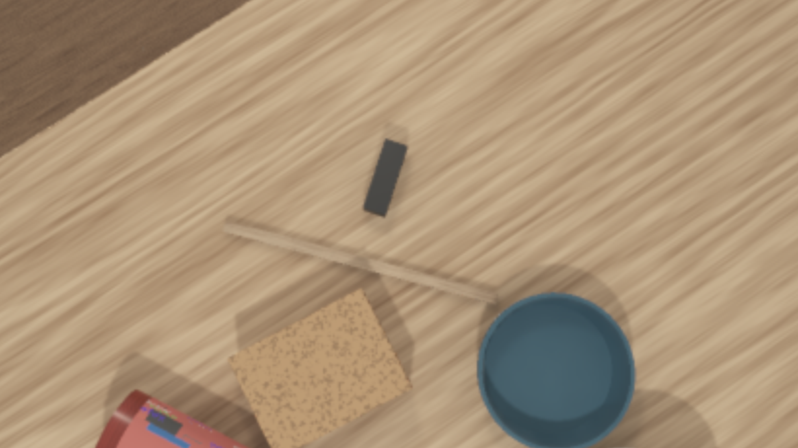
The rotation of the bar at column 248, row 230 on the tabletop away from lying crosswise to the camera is 15°.
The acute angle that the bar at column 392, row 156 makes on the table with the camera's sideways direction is 72°.
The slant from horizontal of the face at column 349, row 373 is 0°.
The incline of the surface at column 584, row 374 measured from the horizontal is 0°.
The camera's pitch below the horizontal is 84°.
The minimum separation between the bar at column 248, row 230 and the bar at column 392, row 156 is 4 centimeters.
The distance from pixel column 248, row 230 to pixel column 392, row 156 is 14 centimeters.
